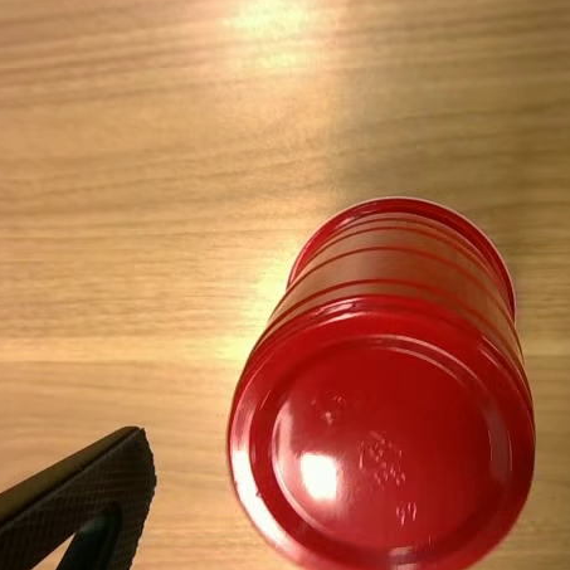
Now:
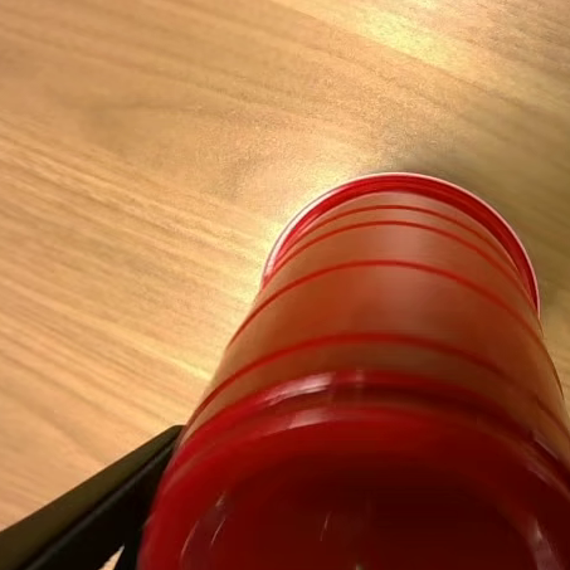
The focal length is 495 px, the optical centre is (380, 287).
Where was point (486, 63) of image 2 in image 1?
[93, 347]
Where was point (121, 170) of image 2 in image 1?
out of view
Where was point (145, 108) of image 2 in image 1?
out of view
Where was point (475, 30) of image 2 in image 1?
[73, 329]
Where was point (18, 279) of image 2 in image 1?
out of view
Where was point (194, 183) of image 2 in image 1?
out of view
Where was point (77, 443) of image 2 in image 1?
out of view
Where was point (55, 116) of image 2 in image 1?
out of view
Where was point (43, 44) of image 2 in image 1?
out of view
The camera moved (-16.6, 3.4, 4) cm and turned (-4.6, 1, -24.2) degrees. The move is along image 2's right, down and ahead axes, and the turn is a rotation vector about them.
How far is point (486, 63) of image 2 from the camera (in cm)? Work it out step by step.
Same point in image 1: (93, 347)
Lens distortion: small
Without the rotation = (93, 347) rotated by (4.6, -1, 24.2) degrees = (90, 182)
Parallax in x = 90 − 486 = -396 px
Pixels from centre = 90 − 380 = -290 px
Depth = (focal length × move right − pixels from centre × move ahead) ÷ parallax = (495 × (-16.6) − (-290) × 4) ÷ (-396) = (-8217 − (-1160)) ÷ (-396) = -7057 ÷ (-396) = 17.8 cm
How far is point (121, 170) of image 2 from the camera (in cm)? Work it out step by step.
Same point in image 1: out of view, so can't triangulate
Depth by eye ≈ 20.6 cm
